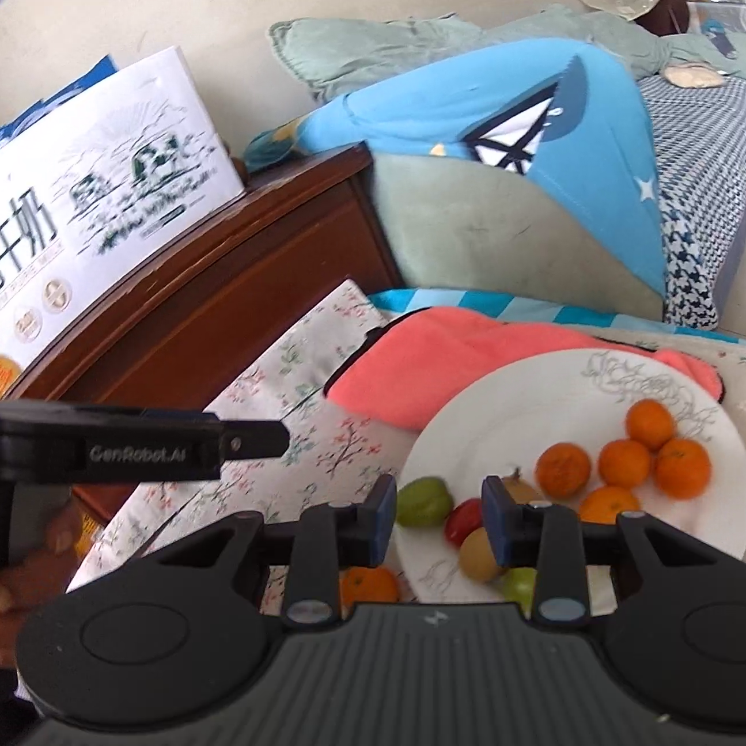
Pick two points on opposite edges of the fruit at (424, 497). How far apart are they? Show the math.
Physical span ≈ 2.7 cm
Edge pixels: (424, 477), (424, 526)
Span in pixels = 526 − 477 = 49 px
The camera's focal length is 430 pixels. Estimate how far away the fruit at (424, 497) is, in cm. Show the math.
Distance = focal length × physical span / span in pixels = 430 × 2.7 / 49 = 23.7 cm
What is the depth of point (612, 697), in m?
0.038
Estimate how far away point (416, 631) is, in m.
0.053
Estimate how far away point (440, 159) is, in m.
0.370
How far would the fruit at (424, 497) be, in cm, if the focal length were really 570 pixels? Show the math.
Distance = focal length × physical span / span in pixels = 570 × 2.7 / 49 = 31.4 cm
